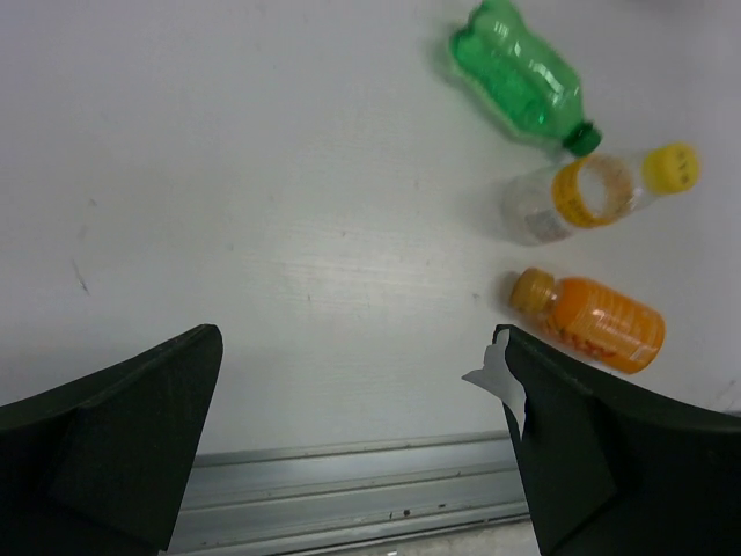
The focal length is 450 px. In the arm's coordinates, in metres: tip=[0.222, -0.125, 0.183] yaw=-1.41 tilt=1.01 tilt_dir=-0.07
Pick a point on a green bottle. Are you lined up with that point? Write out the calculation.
Green bottle: at (511, 66)
Going straight down, the gripper lands at: (276, 328)
Gap right in the image ≈ 0.178 m
Gap up in the image ≈ 0.210 m
Image right, in the arm's axes = (cos(yaw), sin(yaw)) = (cos(-1.41), sin(-1.41)) = (0.160, -0.987)
Image up, in the arm's axes = (-sin(yaw), cos(yaw)) = (0.987, 0.160)
Move = gap right * image right + gap up * image up = 0.178 * (0.160, -0.987) + 0.210 * (0.987, 0.160) = (0.236, -0.142) m
Target = tip + move = (0.222, -0.125) + (0.236, -0.142) = (0.458, -0.267) m
Length of the move = sqrt(0.236^2 + (-0.142)^2) = 0.275 m
Lined up (within 0.02 m)? 0.275 >= 0.02, so no
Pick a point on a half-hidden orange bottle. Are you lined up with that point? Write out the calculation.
Half-hidden orange bottle: at (600, 323)
Going straight down, the gripper lands at: (276, 328)
Gap right in the image ≈ 0.245 m
Gap up in the image ≈ 0.003 m
Image right, in the arm's axes = (cos(yaw), sin(yaw)) = (cos(-1.41), sin(-1.41)) = (0.160, -0.987)
Image up, in the arm's axes = (-sin(yaw), cos(yaw)) = (0.987, 0.160)
Move = gap right * image right + gap up * image up = 0.245 * (0.160, -0.987) + 0.003 * (0.987, 0.160) = (0.042, -0.241) m
Target = tip + move = (0.222, -0.125) + (0.042, -0.241) = (0.264, -0.366) m
Length of the move = sqrt(0.042^2 + (-0.241)^2) = 0.245 m
Lined up (within 0.02 m)? 0.245 >= 0.02, so no
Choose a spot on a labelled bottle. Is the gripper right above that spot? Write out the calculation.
Labelled bottle: at (549, 203)
Going straight down, the gripper lands at: (276, 328)
Gap right in the image ≈ 0.203 m
Gap up in the image ≈ 0.098 m
Image right, in the arm's axes = (cos(yaw), sin(yaw)) = (cos(-1.41), sin(-1.41)) = (0.160, -0.987)
Image up, in the arm's axes = (-sin(yaw), cos(yaw)) = (0.987, 0.160)
Move = gap right * image right + gap up * image up = 0.203 * (0.160, -0.987) + 0.098 * (0.987, 0.160) = (0.129, -0.185) m
Target = tip + move = (0.222, -0.125) + (0.129, -0.185) = (0.351, -0.310) m
Length of the move = sqrt(0.129^2 + (-0.185)^2) = 0.226 m
Lined up (within 0.02 m)? 0.226 >= 0.02, so no
